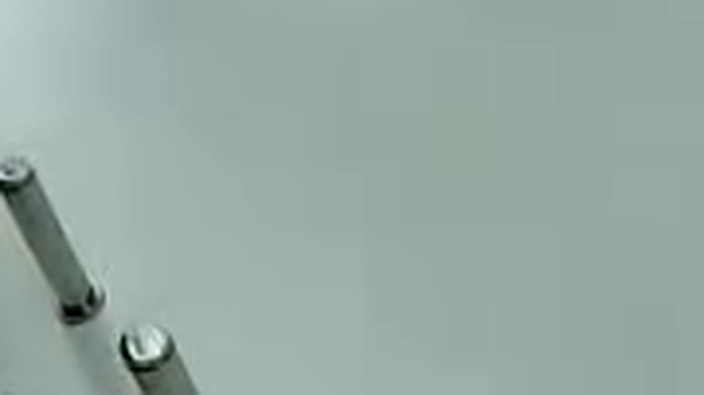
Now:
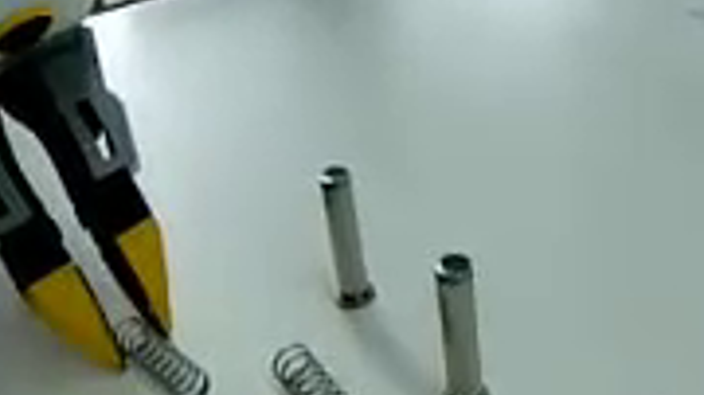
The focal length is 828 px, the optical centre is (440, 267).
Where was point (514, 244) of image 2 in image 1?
[280, 200]
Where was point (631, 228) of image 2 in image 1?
[434, 163]
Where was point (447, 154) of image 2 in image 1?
[206, 62]
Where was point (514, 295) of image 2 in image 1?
[276, 285]
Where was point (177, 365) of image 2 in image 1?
out of view
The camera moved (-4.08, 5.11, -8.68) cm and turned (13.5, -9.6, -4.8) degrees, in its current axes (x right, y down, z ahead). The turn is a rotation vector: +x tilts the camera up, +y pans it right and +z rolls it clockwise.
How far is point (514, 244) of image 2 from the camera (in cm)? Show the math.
Same point in image 1: (280, 200)
Lens distortion: small
With the camera's turn undone = (280, 200) rotated by (-13.5, 9.6, 4.8) degrees = (418, 389)
Shift in y = 389 - 244 = 145 px
Pixels from centre = 389 - 267 = 122 px
Depth = (focal length * move down - pixels from centre * move ahead) / shift = (828 * 5.11 - 122 * (-8.68)) / 145 = (4231.08 - (-1058.96)) / 145 = 5290.04 / 145 = 36.5 cm
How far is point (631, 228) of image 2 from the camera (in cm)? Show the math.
Same point in image 1: (434, 163)
Lens distortion: small
With the camera's turn undone = (434, 163) rotated by (-13.5, 9.6, 4.8) degrees = (575, 365)
Shift in y = 365 - 228 = 137 px
Pixels from centre = 365 - 267 = 98 px
Depth = (focal length * move down - pixels from centre * move ahead) / shift = (828 * 5.11 - 98 * (-8.68)) / 137 = (4231.08 - (-850.64)) / 137 = 5081.72 / 137 = 37.1 cm
